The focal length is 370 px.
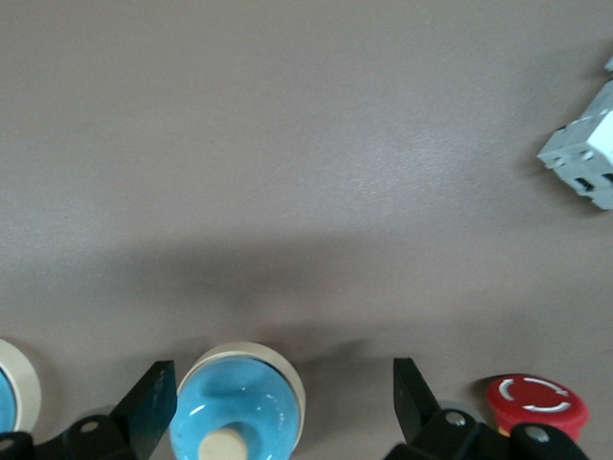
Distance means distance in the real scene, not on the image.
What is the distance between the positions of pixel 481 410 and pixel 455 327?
1.76 inches

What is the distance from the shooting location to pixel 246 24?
0.593 ft

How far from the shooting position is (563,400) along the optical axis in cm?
16.1

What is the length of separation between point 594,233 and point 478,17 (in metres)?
0.119

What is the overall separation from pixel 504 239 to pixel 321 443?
0.138 metres

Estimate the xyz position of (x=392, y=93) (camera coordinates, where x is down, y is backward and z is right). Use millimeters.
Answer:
(-67, -180, 41)

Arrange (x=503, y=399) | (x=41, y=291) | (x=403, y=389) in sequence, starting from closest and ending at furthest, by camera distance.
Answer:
(x=403, y=389), (x=503, y=399), (x=41, y=291)

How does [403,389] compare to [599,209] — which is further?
[599,209]

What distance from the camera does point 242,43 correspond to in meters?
0.181

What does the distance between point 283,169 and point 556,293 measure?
0.486 feet

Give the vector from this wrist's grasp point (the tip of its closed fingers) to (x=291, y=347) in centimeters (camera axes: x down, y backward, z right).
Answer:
(-0.1, -2.3, 0.2)

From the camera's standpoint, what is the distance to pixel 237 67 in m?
0.182

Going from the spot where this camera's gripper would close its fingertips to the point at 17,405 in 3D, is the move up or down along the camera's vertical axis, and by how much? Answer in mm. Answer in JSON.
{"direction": "down", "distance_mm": 27}

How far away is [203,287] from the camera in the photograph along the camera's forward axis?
18.7cm

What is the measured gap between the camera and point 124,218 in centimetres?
18.7

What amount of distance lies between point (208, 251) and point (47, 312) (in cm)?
9.1

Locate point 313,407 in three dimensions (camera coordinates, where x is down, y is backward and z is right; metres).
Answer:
(0.090, -0.188, 0.003)

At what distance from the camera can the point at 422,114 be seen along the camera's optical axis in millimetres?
179

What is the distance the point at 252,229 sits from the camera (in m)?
0.185

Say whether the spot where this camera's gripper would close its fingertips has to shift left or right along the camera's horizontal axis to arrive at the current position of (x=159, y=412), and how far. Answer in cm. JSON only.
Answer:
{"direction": "left", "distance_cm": 4.3}

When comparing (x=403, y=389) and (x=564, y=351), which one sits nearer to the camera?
(x=403, y=389)

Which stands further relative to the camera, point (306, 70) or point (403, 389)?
point (306, 70)

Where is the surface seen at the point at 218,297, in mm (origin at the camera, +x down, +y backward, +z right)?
(33, -187, -45)

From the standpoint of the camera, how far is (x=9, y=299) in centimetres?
19.1

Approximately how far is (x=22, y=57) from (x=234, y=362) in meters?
0.184

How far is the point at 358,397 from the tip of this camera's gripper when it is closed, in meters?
0.049

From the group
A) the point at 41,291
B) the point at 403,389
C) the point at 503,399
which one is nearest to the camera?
the point at 403,389
